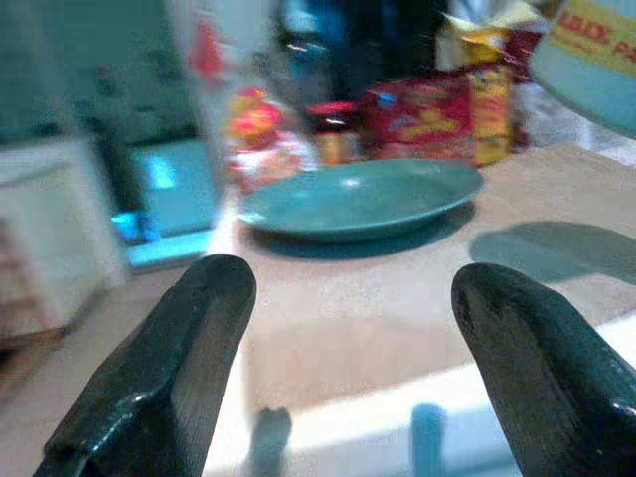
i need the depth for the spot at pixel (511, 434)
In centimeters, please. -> Roughly 7.9 cm
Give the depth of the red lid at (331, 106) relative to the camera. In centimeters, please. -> Roughly 52.8 cm
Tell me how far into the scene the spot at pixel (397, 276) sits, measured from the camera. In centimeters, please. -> Roughly 26.8 cm
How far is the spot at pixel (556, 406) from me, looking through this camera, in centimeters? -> Roughly 6.3 cm
